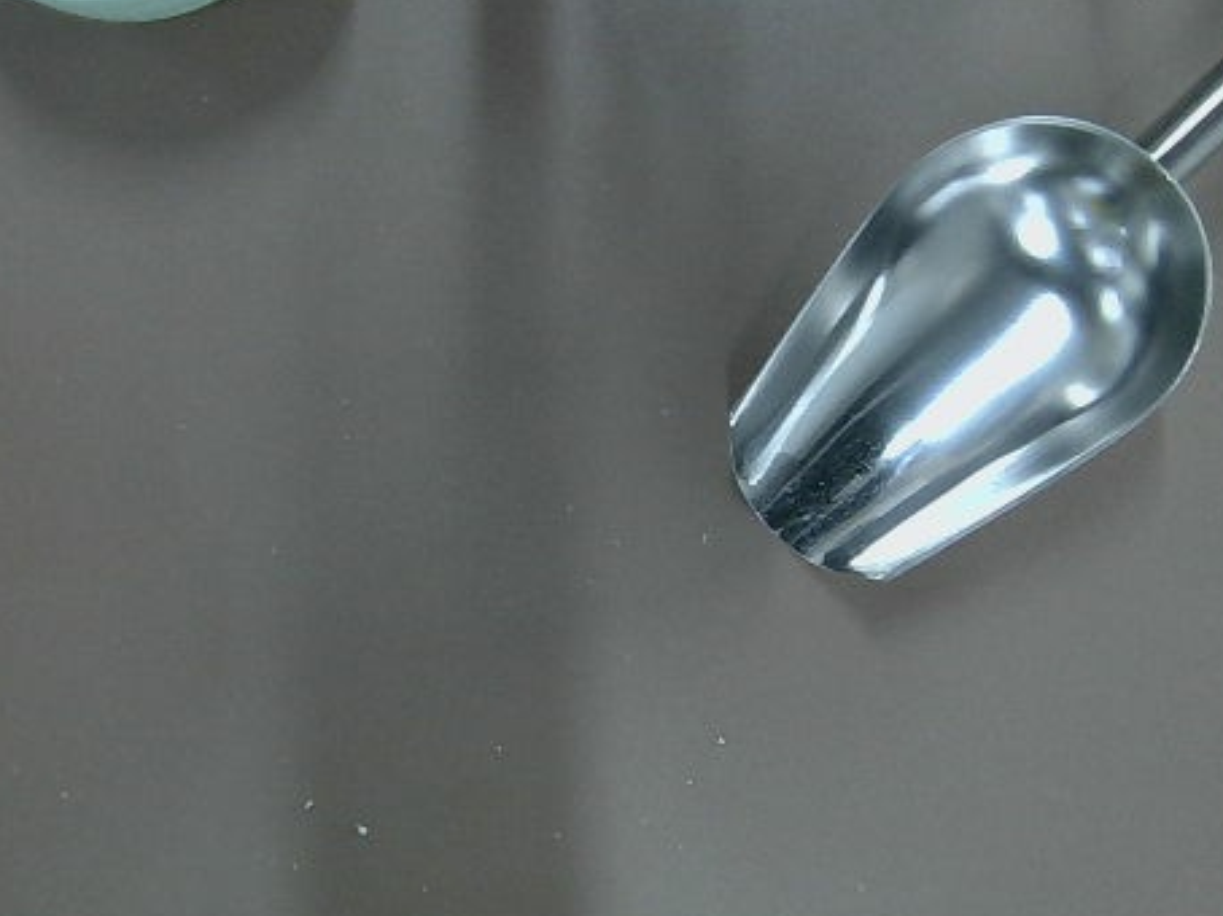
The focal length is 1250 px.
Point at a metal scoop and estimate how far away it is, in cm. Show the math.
Pixel: (1008, 316)
Endpoints: (996, 124), (1200, 327)
Span in pixels = √((1200 - 996)² + (327 - 124)²) = 288 px
True span ≈ 8.1 cm
Depth = focal length × true span / span in pixels = 1250 × 8.1 / 288 = 35.2 cm
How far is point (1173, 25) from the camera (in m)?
0.397
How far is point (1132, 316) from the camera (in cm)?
36.1
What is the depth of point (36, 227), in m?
0.425
